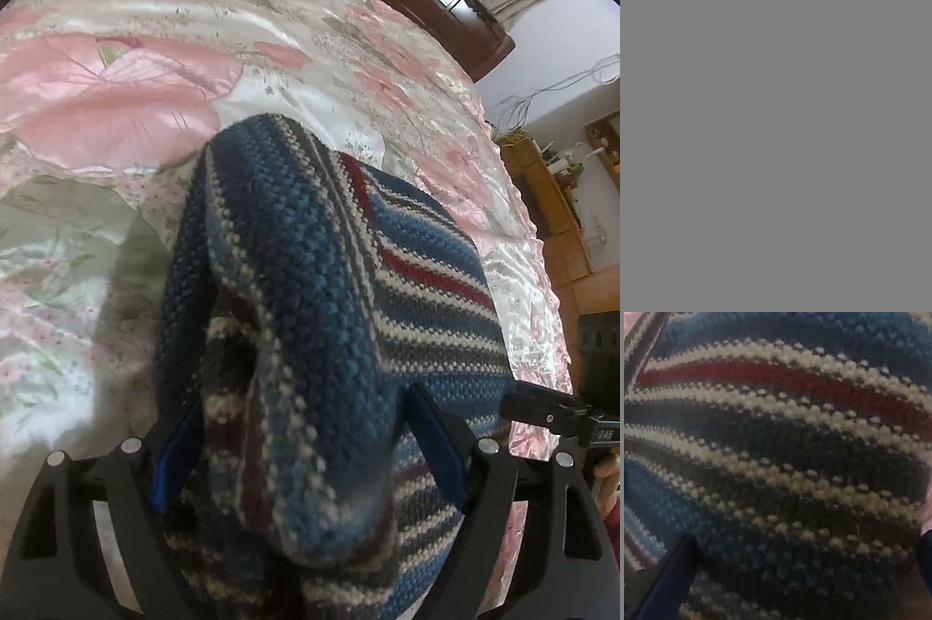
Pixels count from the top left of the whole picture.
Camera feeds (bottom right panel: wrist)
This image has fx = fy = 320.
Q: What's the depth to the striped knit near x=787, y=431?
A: around 10.5 cm
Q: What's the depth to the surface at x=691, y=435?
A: around 12.7 cm
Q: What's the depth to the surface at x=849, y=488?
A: around 9.9 cm
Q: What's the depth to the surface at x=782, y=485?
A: around 10.3 cm
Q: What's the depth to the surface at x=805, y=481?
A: around 10.1 cm
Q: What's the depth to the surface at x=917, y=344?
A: around 10.6 cm
